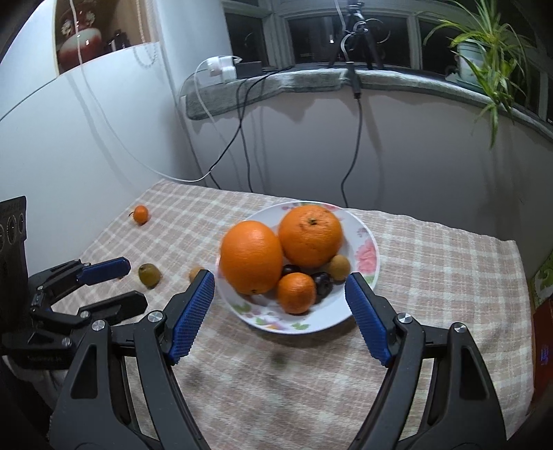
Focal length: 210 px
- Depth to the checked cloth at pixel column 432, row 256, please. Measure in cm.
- About 21.9cm.
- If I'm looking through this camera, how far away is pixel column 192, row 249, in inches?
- About 11.8in.
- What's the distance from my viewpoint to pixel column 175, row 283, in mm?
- About 256mm.
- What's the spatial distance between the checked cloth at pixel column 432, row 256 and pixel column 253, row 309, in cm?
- About 22.8cm.
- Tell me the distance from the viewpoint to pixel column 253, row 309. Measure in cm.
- About 19.2cm.
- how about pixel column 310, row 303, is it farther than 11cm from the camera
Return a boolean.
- True
